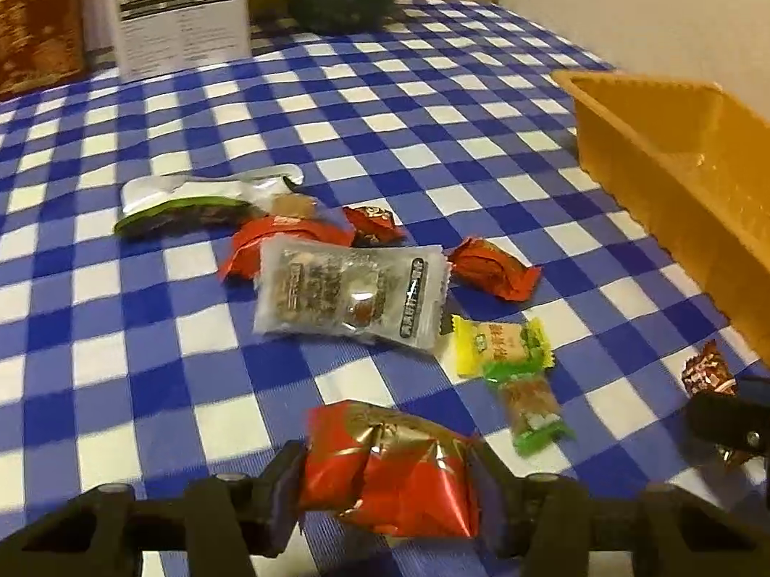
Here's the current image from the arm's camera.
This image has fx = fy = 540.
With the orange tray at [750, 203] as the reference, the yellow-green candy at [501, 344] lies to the left in the picture.
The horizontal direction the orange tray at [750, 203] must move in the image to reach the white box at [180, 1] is left.
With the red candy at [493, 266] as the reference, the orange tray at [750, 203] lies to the right in the picture.
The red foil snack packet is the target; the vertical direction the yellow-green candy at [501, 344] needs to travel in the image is down.
